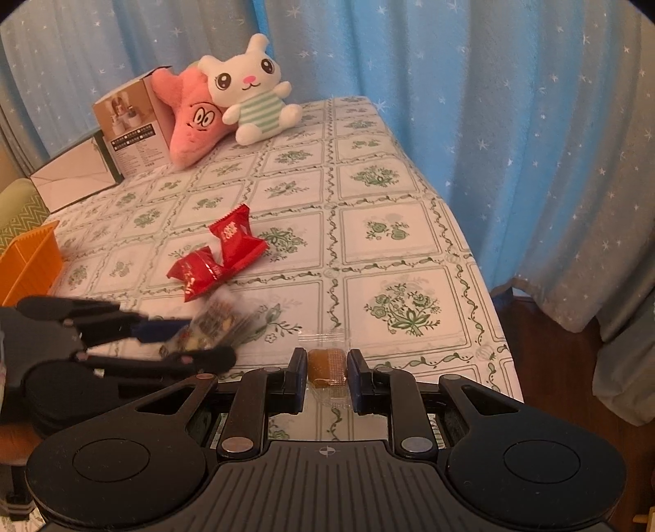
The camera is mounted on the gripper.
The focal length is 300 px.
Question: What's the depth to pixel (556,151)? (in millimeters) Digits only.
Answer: 569

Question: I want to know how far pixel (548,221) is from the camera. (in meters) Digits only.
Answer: 0.741

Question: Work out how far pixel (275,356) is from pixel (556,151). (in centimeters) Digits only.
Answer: 82.3

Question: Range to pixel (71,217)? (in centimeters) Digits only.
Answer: 46.3

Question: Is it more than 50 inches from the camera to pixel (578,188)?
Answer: no

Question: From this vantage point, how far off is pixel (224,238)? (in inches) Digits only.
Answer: 10.7

